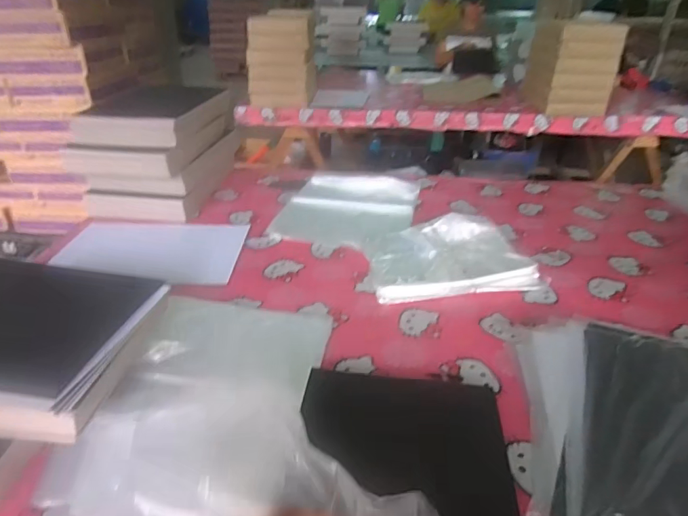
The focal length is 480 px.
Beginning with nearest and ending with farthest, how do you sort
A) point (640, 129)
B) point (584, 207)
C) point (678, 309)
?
1. point (678, 309)
2. point (584, 207)
3. point (640, 129)

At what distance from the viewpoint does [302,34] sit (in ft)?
7.353

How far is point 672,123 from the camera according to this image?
93.39 inches

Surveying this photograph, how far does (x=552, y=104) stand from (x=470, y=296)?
5.815 feet

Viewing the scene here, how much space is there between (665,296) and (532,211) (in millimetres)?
405

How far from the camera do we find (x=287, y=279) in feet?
3.157

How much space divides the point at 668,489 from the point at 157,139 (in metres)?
1.115

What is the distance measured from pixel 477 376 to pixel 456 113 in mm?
1910

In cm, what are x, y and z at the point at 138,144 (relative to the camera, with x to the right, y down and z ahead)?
(-48.7, -27.0, 112.1)

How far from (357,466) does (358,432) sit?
40mm

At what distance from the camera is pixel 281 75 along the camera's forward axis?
2.364 m

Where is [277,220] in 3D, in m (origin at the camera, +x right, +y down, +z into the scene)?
(-0.165, -0.093, 1.181)

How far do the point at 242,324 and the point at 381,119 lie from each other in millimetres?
1834

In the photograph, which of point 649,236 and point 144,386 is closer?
point 144,386

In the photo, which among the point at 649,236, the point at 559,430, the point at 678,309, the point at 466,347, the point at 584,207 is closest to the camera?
the point at 559,430

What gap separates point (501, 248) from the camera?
1030 mm

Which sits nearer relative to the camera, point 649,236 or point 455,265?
point 455,265

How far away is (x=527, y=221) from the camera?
4.002 feet

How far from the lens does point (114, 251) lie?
1028mm

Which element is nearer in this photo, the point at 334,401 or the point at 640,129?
the point at 334,401

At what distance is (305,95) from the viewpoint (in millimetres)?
2349

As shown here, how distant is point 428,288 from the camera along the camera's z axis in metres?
0.896

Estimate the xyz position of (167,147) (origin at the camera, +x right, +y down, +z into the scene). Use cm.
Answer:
(-41.4, -25.9, 111.0)
